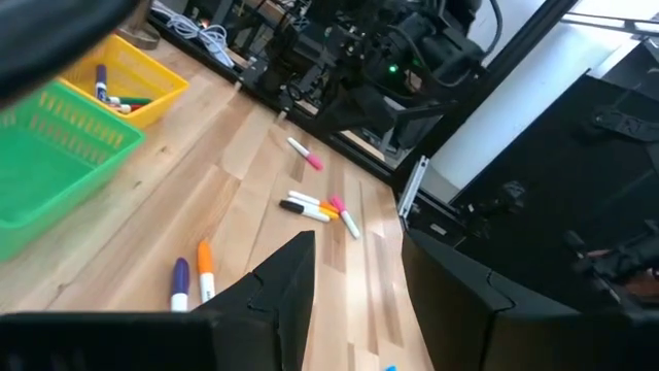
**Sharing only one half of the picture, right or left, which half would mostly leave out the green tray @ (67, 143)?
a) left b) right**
b

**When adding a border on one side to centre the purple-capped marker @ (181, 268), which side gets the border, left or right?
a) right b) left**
b

